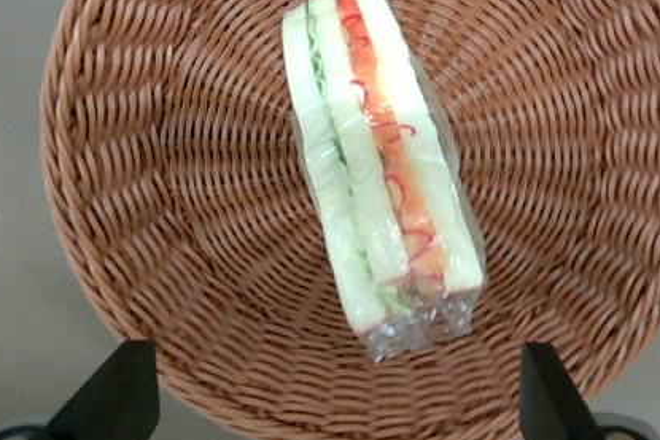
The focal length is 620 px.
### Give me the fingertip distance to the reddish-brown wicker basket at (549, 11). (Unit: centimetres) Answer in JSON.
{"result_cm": 19.6}

